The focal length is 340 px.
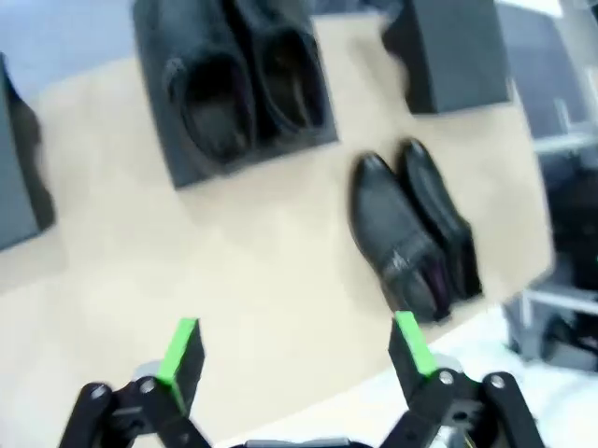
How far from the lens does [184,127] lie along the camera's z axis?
29.1 centimetres

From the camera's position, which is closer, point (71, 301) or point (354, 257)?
point (71, 301)

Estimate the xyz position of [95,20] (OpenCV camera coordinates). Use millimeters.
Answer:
(-944, -979, 1156)

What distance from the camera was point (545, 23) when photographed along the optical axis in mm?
1842

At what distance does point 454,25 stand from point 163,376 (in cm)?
59.3

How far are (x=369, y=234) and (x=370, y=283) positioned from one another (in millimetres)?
86

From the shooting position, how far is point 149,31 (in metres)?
0.301

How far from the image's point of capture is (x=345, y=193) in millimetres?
493

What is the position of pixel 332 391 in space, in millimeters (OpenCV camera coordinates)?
(54, 257, 492)

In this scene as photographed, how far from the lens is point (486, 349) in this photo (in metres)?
0.701

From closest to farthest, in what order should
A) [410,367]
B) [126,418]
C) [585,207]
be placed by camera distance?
[126,418] < [410,367] < [585,207]

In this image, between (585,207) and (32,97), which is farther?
(585,207)

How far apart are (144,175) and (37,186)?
0.149 m

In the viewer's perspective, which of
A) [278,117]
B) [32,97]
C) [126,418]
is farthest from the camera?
[32,97]

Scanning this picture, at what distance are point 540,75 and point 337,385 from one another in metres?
2.428

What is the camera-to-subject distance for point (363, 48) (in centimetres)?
50.0

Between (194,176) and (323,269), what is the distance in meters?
0.226

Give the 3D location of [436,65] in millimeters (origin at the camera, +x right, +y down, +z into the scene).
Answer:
(213, -252, 447)

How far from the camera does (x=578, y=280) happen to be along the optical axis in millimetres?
1439

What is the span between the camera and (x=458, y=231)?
439mm

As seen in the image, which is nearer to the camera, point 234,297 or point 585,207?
point 234,297

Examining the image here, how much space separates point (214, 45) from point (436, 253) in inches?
14.37

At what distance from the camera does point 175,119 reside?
0.291 m
